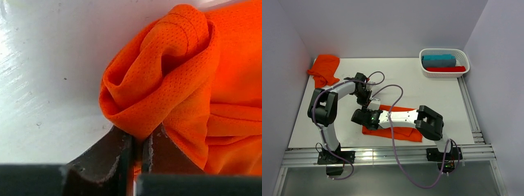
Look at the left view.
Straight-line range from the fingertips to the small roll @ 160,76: 39 mm.
